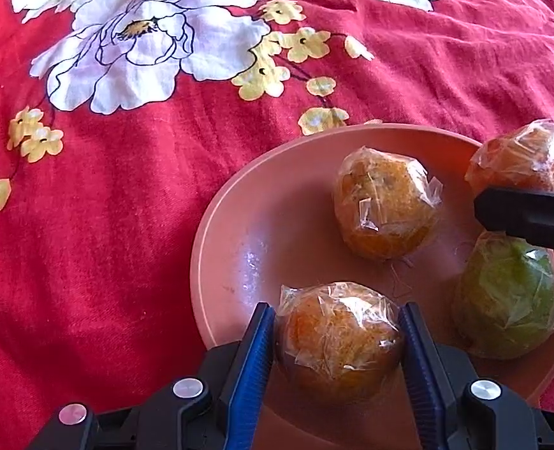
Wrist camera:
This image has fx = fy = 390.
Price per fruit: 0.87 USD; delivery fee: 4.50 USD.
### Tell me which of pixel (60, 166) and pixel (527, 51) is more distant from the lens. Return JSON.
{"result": "pixel (527, 51)"}

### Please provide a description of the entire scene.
A pink plate rests on a red cloth decorated with white and yellow flowers. Several round, plastic-wrapped items resembling fruit, most of them orange and one green, are on or above the plate. The black and blue jaws of a gripper are positioned on either side of one of the orange items, and another dark object extends into view from the right.

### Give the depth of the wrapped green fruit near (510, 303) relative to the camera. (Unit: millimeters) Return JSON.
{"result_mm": 114}

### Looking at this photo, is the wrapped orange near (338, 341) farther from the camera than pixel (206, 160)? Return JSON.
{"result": false}

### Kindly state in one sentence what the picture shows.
The picture shows a gripper positioned around a plastic-wrapped orange fruit-like item on a pink plate, which is set upon a red floral cloth.

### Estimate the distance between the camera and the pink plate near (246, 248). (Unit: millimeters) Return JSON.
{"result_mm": 142}

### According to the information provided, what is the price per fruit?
0.87 USD

